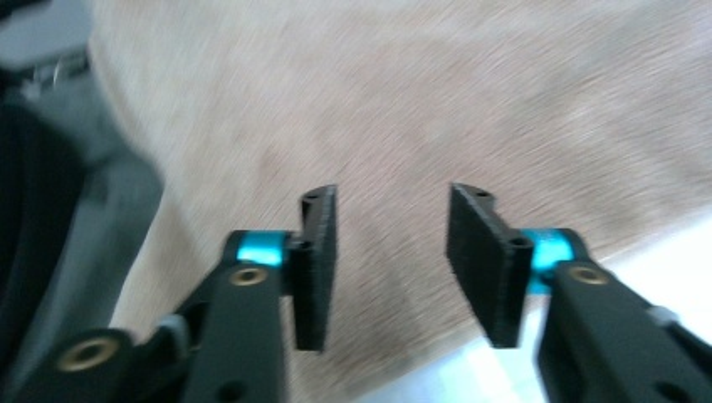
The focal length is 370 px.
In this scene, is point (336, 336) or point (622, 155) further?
point (622, 155)

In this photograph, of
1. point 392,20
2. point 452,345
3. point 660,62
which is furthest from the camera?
point 392,20

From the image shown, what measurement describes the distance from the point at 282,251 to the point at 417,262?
75 millimetres

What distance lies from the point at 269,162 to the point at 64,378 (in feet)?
0.435

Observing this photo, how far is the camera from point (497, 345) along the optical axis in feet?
0.255

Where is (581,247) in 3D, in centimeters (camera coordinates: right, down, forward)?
(4.8, 1.0, 7.7)

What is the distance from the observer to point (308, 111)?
18.6 centimetres

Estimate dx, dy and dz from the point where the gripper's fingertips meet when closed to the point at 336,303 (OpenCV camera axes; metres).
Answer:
(-0.016, 0.032, 0.026)

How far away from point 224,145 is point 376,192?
82mm

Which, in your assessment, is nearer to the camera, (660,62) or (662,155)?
(662,155)

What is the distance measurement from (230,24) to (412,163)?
156mm

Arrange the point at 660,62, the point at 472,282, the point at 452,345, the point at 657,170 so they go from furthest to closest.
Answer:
the point at 660,62 > the point at 657,170 > the point at 452,345 > the point at 472,282

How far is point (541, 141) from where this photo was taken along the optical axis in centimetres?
16.1

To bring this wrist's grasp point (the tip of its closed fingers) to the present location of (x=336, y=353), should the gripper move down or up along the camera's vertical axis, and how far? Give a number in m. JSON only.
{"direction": "down", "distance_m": 0.048}

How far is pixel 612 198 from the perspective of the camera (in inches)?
5.67

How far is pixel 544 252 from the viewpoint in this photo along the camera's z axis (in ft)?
0.247

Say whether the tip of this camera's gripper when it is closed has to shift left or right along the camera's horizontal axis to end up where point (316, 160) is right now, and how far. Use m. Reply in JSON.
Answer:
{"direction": "left", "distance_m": 0.027}

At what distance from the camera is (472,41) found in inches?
7.79

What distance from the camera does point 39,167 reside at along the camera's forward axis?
24.3 centimetres

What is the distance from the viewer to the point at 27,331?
0.195 m

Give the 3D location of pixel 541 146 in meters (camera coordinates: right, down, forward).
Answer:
(0.082, -0.024, 0.160)

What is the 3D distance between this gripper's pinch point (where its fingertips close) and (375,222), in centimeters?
3.8

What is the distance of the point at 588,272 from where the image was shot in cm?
6.8

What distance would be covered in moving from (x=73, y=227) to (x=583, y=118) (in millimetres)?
300

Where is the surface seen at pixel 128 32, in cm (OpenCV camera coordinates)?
(-14.8, -11.0, 23.6)

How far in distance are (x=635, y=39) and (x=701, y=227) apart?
10.7 cm
